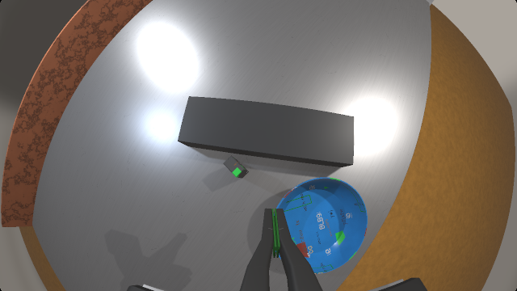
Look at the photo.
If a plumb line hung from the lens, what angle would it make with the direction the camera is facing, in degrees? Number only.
12

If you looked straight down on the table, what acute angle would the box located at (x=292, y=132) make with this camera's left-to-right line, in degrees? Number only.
8

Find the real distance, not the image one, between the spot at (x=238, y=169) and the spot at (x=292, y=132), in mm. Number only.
89

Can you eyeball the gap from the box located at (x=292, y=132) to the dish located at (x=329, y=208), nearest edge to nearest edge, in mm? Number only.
21

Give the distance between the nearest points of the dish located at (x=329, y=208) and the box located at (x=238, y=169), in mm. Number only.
61

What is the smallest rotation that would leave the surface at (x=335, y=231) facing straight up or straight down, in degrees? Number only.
0

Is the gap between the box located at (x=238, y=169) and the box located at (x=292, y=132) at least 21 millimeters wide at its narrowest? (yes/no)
no

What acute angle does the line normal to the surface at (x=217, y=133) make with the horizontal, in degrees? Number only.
90

